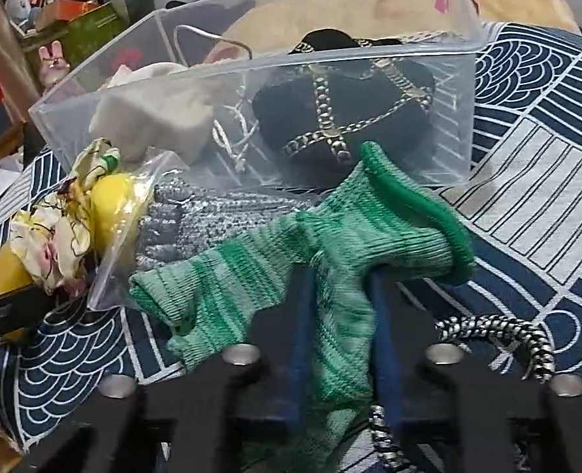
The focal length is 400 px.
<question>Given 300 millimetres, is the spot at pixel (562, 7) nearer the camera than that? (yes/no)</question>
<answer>no</answer>
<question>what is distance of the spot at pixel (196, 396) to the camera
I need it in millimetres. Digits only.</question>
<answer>72</answer>
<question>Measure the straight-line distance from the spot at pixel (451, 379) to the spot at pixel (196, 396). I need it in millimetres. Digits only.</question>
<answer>48</answer>
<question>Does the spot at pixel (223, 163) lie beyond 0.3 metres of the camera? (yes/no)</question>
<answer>no</answer>
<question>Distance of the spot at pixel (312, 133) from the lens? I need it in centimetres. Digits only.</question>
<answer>17.2</answer>
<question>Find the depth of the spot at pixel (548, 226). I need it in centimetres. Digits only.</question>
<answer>14.2</answer>
